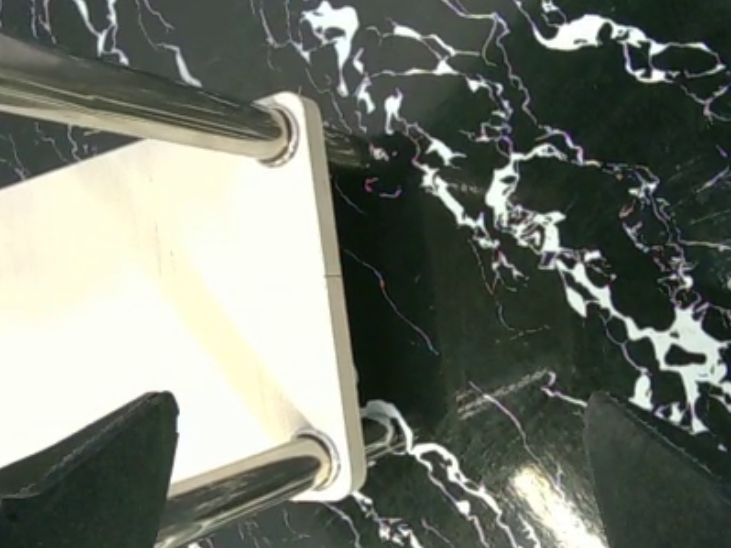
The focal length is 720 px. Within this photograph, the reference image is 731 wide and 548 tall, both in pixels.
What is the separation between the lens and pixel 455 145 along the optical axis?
1.238ft

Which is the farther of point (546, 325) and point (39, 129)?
point (39, 129)

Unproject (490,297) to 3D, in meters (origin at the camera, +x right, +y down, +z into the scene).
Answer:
(0.064, 0.012, 0.368)

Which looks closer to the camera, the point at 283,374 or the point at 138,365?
the point at 283,374

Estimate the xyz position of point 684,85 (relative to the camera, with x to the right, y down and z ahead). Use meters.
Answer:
(0.143, -0.084, 0.320)

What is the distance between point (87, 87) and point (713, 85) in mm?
257

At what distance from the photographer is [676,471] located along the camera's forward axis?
0.326 feet

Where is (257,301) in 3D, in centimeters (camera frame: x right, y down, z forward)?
(-5.4, 1.4, 36.3)

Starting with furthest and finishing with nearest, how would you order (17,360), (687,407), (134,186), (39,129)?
1. (39,129)
2. (17,360)
3. (134,186)
4. (687,407)

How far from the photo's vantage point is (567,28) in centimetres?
34.7

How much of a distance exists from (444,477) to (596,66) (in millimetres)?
222

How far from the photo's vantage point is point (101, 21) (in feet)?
1.685

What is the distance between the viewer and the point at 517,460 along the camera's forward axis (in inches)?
14.22

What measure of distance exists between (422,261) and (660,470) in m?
0.285

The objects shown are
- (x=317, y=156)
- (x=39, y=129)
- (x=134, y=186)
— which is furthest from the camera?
(x=39, y=129)

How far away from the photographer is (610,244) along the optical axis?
1.106ft

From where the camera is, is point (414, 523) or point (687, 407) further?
point (414, 523)

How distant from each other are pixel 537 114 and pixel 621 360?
0.126m

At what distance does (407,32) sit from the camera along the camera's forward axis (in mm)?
391

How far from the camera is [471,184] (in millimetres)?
373

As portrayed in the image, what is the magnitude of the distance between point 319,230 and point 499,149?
0.331 feet

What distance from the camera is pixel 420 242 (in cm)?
38.9

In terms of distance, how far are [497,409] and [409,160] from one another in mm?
141
